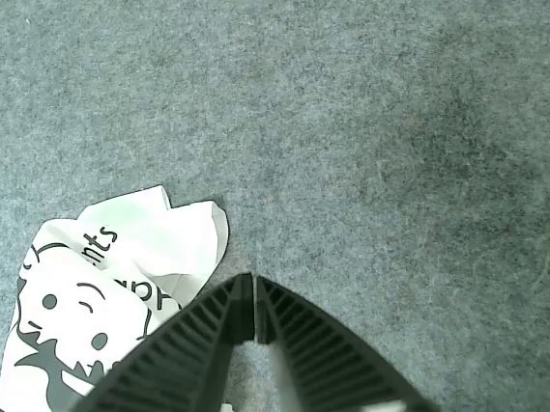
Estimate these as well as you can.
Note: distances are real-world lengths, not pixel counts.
measured distance the spot at pixel (250, 167) to the spot at pixel (506, 5)	20 cm
range to the spot at pixel (535, 326)	26 cm
camera-to-spot at pixel (211, 174) distance	32 cm
the spot at pixel (175, 211) camera range	30 cm
